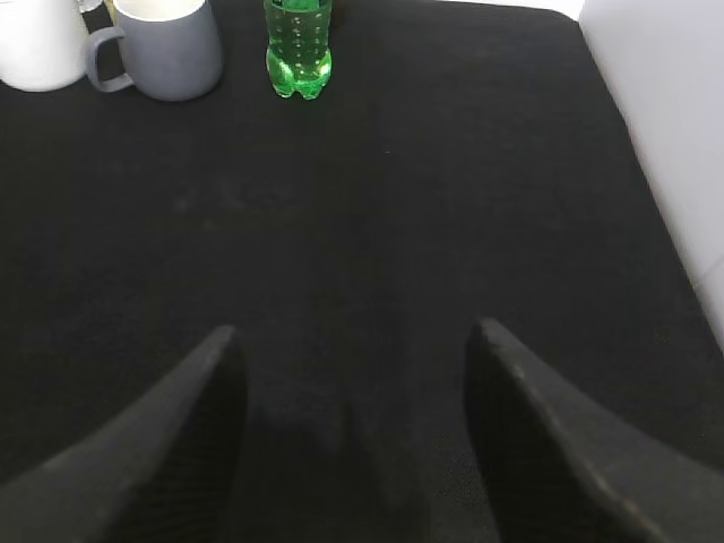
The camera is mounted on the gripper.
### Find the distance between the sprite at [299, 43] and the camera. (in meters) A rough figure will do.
around 0.46m

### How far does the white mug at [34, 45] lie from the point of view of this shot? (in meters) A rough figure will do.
around 0.44m

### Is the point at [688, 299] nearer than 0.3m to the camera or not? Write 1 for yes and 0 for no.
0

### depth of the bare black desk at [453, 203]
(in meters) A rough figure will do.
around 0.46m

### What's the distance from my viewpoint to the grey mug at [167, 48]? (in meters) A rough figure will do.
around 0.44m

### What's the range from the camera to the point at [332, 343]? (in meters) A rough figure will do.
around 0.37m

